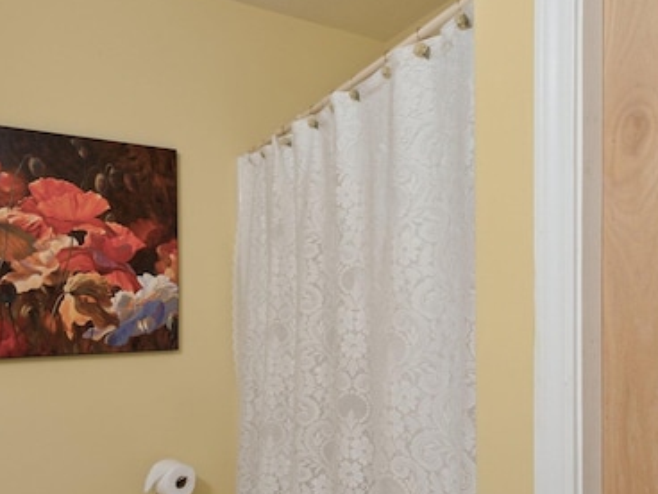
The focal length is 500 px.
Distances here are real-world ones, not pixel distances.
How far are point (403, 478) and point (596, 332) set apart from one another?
65 cm

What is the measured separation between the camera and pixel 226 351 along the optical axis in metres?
1.99

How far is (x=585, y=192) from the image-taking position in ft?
1.97

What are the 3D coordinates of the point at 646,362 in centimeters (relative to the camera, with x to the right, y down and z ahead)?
(35, 13, 54)

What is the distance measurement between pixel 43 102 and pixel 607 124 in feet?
5.69

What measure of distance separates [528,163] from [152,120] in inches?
62.1

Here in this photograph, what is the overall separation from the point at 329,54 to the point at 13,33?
1199mm

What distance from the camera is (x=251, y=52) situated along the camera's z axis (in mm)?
2115

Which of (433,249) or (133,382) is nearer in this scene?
(433,249)

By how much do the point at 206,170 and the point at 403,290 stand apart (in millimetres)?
1165

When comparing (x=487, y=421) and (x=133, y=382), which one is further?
(x=133, y=382)

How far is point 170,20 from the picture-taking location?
196cm

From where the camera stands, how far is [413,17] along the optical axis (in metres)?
2.20

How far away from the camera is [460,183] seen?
3.50 ft

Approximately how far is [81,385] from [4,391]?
8.7 inches

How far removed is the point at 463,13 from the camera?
103 centimetres

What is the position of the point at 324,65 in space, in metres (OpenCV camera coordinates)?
(-0.02, -0.79, 2.29)

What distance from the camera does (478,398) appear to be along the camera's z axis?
2.41 feet

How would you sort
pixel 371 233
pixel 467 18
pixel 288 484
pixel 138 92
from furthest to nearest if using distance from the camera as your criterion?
pixel 138 92, pixel 288 484, pixel 371 233, pixel 467 18

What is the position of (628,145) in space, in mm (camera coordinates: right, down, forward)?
(341, -113, 576)

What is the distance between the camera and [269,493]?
5.32 feet

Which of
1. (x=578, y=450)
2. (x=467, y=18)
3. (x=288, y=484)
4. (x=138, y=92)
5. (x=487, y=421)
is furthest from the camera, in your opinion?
(x=138, y=92)
